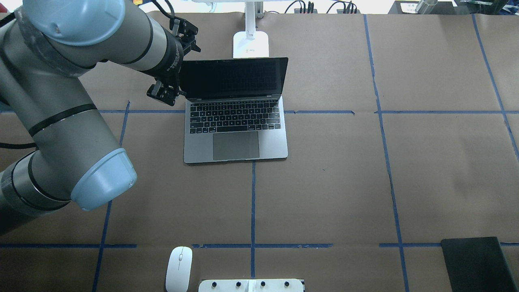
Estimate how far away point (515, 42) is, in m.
1.002
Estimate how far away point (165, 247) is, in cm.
75.3
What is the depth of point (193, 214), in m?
0.787
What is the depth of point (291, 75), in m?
0.944
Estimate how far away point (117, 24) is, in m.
0.293
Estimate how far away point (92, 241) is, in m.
0.756
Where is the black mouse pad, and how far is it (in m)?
(476, 264), 0.744 m
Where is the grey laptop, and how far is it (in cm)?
(232, 109), 89.3 cm
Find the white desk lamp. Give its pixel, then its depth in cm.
(251, 43), 96.7 cm
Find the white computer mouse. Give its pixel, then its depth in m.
(179, 270), 0.710 m
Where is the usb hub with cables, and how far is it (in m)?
(310, 5), 1.133 m
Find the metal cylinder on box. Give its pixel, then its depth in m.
(423, 7), 1.078 m
